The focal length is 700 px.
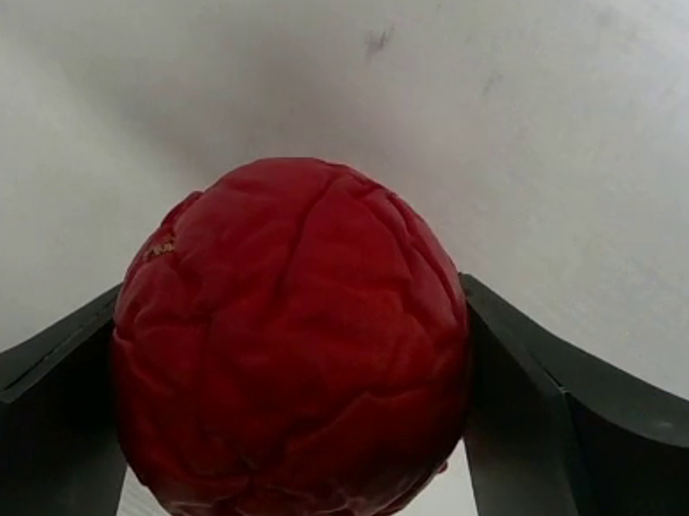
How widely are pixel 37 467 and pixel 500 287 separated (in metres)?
0.140

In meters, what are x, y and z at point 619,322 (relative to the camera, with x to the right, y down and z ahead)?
(0.072, 0.017, 0.186)

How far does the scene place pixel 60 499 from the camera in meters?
0.073

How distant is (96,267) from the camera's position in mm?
201

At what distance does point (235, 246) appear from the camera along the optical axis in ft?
0.336

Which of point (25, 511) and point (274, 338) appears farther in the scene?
point (274, 338)

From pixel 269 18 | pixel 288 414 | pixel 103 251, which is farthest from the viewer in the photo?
pixel 103 251

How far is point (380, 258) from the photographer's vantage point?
10.4 centimetres

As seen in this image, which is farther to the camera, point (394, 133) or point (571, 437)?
point (394, 133)

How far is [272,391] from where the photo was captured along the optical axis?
3.72 inches

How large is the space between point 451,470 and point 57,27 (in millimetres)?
153

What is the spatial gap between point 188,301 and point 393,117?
0.307 ft

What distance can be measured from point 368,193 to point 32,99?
12.2 cm

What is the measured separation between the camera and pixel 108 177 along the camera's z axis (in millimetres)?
191

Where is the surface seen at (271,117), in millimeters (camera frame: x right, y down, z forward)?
(-19, -37, 180)

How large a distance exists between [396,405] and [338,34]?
105 millimetres

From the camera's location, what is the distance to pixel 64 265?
202mm

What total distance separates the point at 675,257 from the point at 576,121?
4.3cm

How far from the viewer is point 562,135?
17.1cm

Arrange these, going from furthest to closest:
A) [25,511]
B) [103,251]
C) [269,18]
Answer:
1. [103,251]
2. [269,18]
3. [25,511]

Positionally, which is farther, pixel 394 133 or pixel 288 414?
pixel 394 133

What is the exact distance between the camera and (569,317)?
0.615 ft

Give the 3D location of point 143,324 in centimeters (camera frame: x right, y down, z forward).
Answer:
(-2.9, 1.0, 10.1)
